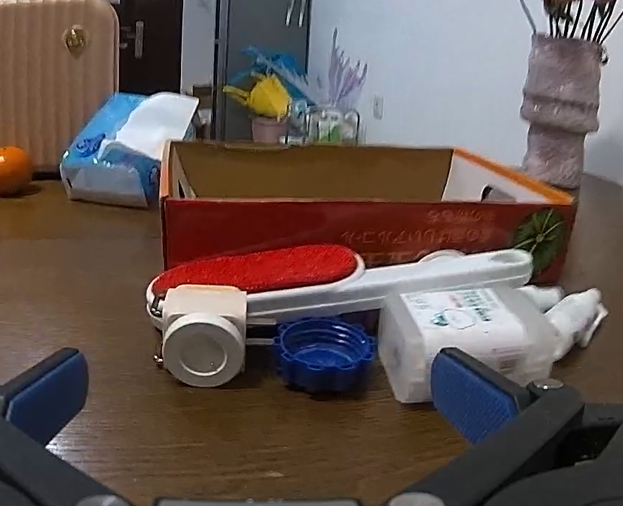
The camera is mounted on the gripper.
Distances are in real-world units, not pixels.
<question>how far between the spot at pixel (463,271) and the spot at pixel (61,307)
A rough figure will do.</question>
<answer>About 25 cm.</answer>
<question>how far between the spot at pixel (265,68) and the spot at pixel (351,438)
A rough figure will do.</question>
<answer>About 284 cm.</answer>
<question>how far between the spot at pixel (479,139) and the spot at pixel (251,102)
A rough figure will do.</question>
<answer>About 171 cm.</answer>
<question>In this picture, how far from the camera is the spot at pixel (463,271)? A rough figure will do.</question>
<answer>31 cm.</answer>
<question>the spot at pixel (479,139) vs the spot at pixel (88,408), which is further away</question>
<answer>That's the spot at pixel (479,139).</answer>
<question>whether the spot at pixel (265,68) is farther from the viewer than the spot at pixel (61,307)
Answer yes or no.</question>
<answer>yes</answer>
